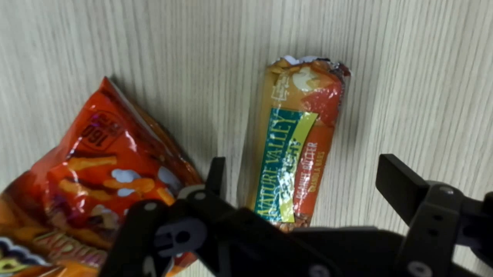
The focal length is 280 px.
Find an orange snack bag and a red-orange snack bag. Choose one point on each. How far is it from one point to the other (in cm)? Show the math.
Orange snack bag: at (303, 87), depth ≈ 14.5 cm
Red-orange snack bag: at (115, 164), depth ≈ 13.3 cm
Gap in the image plane ≈ 9.9 cm
Depth gap = 14.5 − 13.3 = 1.2 cm
Straight-line distance = √(gap in the image plane² + depth gap²) = √(9.9² + 1.2²) = 10.0 cm
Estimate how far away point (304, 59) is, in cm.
14.4
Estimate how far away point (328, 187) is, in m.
0.194
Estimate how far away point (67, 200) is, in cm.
12.4
